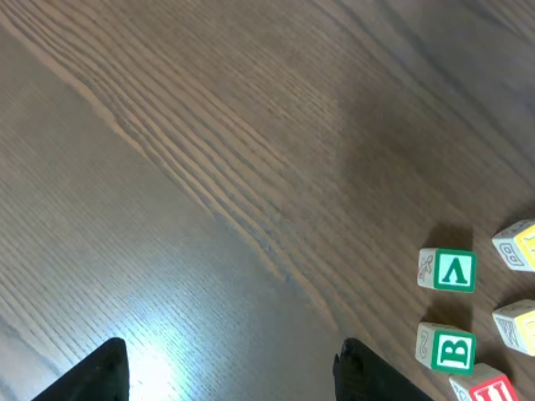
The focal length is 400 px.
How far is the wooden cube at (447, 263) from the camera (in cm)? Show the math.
Physical size: about 3.0 cm
Edges: (445, 289), (449, 249)
Size in the image = sqrt((449 - 445)^2 + (289 - 249)^2) = 40 px
Distance = focal length * physical size / size in the image = 400 * 3.0 / 40 = 30.0 cm
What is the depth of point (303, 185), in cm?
33.7
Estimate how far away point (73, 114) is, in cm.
35.9
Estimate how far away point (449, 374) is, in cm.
31.6
